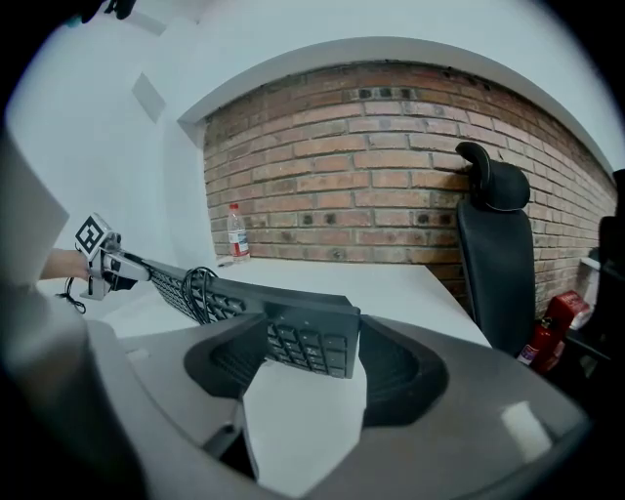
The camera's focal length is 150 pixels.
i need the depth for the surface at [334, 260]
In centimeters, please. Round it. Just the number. 50
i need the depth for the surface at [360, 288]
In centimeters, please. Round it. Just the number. 33
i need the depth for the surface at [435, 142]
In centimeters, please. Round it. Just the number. 32
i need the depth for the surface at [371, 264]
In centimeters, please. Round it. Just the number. 46
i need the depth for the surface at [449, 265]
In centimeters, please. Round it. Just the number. 38
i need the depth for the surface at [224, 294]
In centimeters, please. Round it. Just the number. 11
